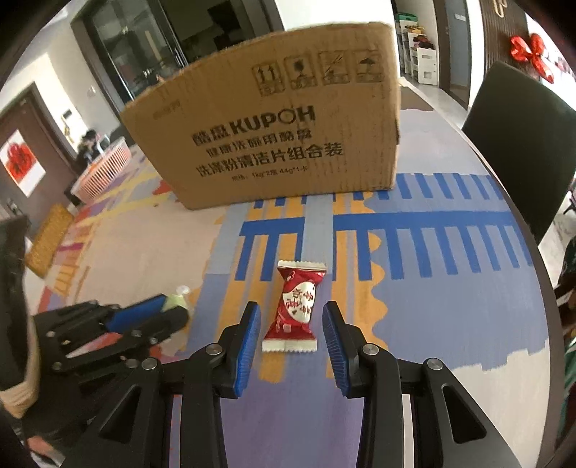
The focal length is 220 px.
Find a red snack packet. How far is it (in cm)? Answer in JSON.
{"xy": [288, 333], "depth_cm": 13.4}
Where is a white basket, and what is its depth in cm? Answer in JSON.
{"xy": [108, 165], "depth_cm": 44.3}
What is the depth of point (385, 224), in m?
0.174
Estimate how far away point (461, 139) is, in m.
0.213
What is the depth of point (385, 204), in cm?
18.5
